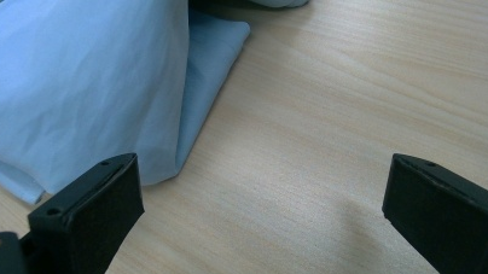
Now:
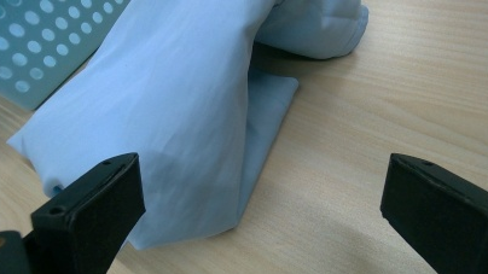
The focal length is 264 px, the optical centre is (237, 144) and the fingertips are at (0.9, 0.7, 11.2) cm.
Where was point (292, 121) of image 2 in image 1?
[242, 69]
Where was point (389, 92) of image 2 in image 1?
[344, 43]
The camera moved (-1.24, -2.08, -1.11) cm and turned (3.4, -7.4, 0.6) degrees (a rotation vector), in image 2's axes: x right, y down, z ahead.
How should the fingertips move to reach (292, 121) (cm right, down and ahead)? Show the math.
In image 1: (242, 69)
Lens distortion: small
With the camera's turn undone = (242, 69) rotated by (-3.4, 7.4, -0.6) degrees = (275, 85)
Parallax in y = 85 - 121 = -36 px
Pixels from centre = 85 - 144 = -59 px
Depth = (focal length · move down - pixels from centre · move ahead) / parallax = (264 · (-2.08) - (-59) · (-1.11)) / (-36) = (-549.12 - 65.49) / (-36) = -614.61 / (-36) = 17.1 cm
Right of the camera = (x - centre x) · depth / focal length = (292 - 237) · 17.1 / 264 = 3.6 cm
Down from the camera = (y - centre y) · depth / focal length = (121 - 144) · 17.1 / 264 = -1.5 cm
Offset = (right, down, depth) - fingertips = (3.6, -1.5, 17.1) - (0.9, 0.7, 11.2) = (2.7, -2.2, 5.9) cm
Is that point where the fingertips would close? no
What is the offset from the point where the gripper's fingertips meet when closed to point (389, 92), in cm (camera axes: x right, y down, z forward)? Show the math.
In image 1: (344, 43)
Lens distortion: small
With the camera's turn undone = (344, 43) rotated by (-3.4, 7.4, -0.6) degrees = (382, 54)
Parallax in y = 54 - 92 = -38 px
Pixels from centre = 54 - 144 = -90 px
Depth = (focal length · move down - pixels from centre · move ahead) / parallax = (264 · (-2.08) - (-90) · (-1.11)) / (-38) = (-549.12 - 99.9) / (-38) = -649.02 / (-38) = 17.1 cm
Right of the camera ≈ 10.0 cm
Down from the camera ≈ -3.4 cm
Offset = (right, down, depth) - fingertips = (10.0, -3.4, 17.1) - (0.9, 0.7, 11.2) = (9.1, -4.1, 5.9) cm
Is that point where the fingertips would close? no
